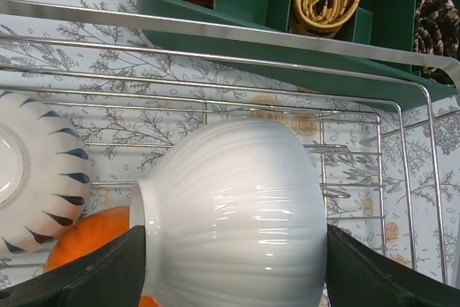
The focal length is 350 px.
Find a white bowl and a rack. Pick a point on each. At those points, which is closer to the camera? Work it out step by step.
White bowl: pixel (22, 182), depth ≈ 19.9 cm
Rack: pixel (187, 104), depth ≈ 31.1 cm
Compare the depths: 19.9 < 31.1
Closer: white bowl
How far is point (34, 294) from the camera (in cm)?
7.5
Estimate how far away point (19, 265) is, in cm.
26.2
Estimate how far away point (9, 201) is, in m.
0.197
